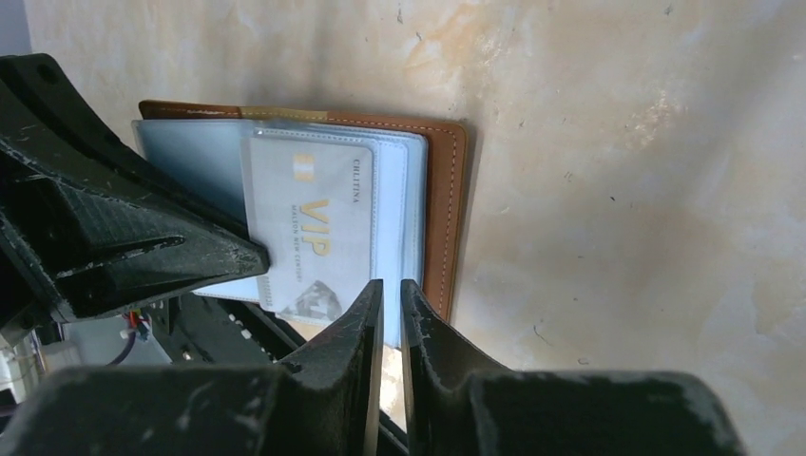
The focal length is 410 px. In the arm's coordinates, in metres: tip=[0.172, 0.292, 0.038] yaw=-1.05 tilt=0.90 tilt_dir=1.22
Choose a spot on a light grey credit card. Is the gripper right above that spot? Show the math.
Light grey credit card: at (306, 178)
Going straight down, the gripper lands at: (420, 275)
Gap right in the image ≈ -0.043 m
Gap up in the image ≈ 0.037 m
Image right, in the arm's axes = (cos(yaw), sin(yaw)) = (cos(-1.05), sin(-1.05)) = (0.498, -0.867)
Image up, in the arm's axes = (-sin(yaw), cos(yaw)) = (0.867, 0.498)
Move = gap right × image right + gap up × image up = -0.043 × (0.498, -0.867) + 0.037 × (0.867, 0.498) = (0.011, 0.056) m
New position = tip + move = (0.172, 0.292) + (0.011, 0.056) = (0.183, 0.348) m
Distance to move = √(0.011² + 0.056²) = 0.057 m
Lined up (within 0.02 m)? 0.057 ≥ 0.02, so no
